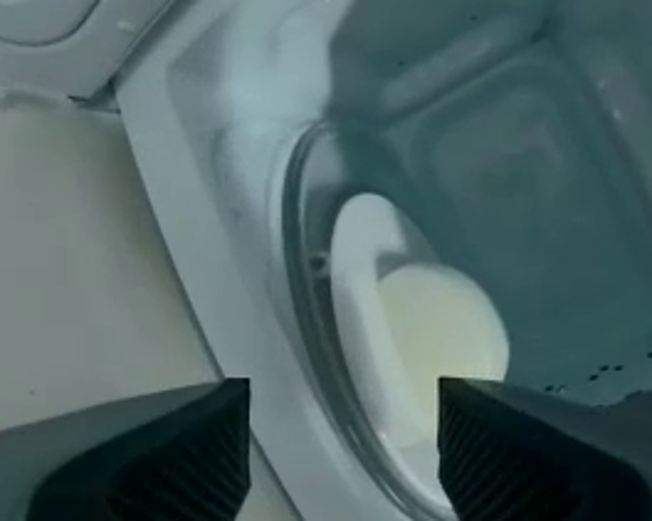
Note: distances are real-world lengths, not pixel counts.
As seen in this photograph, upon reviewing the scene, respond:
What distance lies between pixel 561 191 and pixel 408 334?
0.786ft

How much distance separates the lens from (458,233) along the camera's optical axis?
13.04 inches

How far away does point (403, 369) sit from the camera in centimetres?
14.1

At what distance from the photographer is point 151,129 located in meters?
0.129

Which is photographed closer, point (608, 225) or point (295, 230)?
point (295, 230)

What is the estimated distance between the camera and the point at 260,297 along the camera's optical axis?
0.127m

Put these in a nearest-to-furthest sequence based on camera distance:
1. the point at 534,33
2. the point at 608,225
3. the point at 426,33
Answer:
the point at 426,33, the point at 534,33, the point at 608,225

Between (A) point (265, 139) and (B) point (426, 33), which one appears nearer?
(A) point (265, 139)

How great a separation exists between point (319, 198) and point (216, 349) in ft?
0.253

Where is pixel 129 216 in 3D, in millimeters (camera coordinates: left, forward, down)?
(79, 142, -16)

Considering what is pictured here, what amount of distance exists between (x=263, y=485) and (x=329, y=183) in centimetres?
13.6

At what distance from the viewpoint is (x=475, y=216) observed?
1.069 feet

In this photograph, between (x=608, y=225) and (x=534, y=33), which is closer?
(x=534, y=33)

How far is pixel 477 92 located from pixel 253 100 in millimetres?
236

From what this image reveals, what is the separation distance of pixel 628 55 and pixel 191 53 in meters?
0.246

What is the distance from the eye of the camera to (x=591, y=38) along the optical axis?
0.192m

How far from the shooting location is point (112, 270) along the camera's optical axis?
0.130 m

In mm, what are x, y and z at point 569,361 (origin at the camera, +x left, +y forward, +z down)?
(-213, 293, 96)

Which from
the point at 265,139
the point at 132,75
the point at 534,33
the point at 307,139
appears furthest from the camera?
the point at 534,33

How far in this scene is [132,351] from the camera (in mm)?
126

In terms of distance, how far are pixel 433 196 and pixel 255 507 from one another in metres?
0.283

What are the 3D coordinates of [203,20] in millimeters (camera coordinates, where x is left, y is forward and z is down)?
(44, 110, -81)

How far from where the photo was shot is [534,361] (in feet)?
0.999
